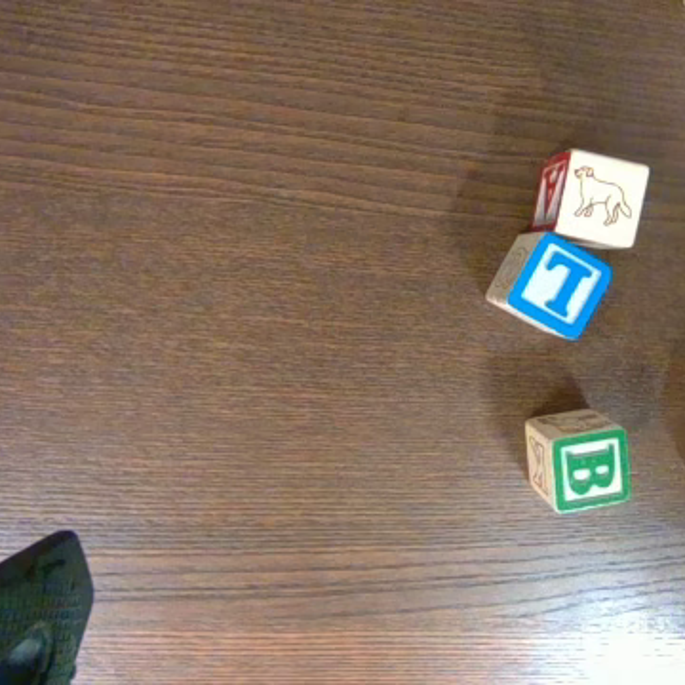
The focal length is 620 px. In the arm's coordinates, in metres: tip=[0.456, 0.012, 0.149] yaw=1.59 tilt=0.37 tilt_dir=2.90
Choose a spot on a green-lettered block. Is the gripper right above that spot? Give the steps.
Green-lettered block: at (579, 474)
Spot straight below the gripper: (357, 388)
Offset right in the image ~ 0.082 m
Offset up in the image ~ -0.029 m
Image right, in the arm's axes = (cos(yaw), sin(yaw)) = (cos(1.59), sin(1.59)) = (-0.019, 1.000)
Image up, in the arm's axes = (-sin(yaw), cos(yaw)) = (-1.000, -0.019)
Move = offset right * image right + offset up * image up = 0.082 * (-0.019, 1.000) + (-0.029) * (-1.000, -0.019) = (0.027, 0.083) m
Target = tip + move = (0.456, 0.012) + (0.027, 0.083) = (0.483, 0.095) m
Distance to move = sqrt(0.027**2 + 0.083**2) = 0.087 m
Lined up (within 0.02 m)? 0.087 >= 0.02, so no
